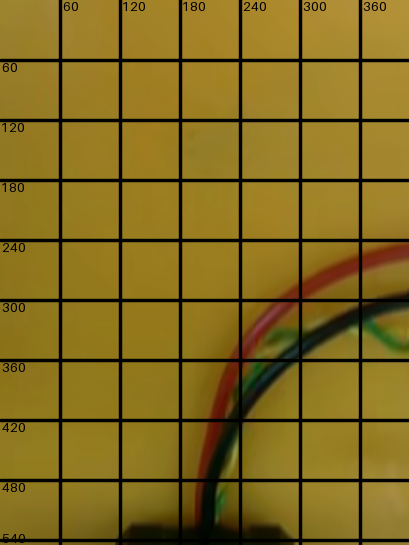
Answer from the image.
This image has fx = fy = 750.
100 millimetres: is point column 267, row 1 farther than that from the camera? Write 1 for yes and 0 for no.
0
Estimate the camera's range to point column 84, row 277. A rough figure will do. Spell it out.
ninety-eight millimetres
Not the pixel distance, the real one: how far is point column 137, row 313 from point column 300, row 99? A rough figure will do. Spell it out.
thirty-five millimetres
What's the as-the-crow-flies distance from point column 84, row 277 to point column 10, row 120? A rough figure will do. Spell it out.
twenty-two millimetres
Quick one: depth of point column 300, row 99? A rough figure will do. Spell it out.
ninety millimetres
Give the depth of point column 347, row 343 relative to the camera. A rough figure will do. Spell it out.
one hundred one millimetres
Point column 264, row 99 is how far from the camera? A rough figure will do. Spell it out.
ninety millimetres
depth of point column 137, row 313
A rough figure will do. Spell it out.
one hundred millimetres
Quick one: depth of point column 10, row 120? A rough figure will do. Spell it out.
ninety-one millimetres
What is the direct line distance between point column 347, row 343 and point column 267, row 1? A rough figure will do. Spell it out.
forty-five millimetres
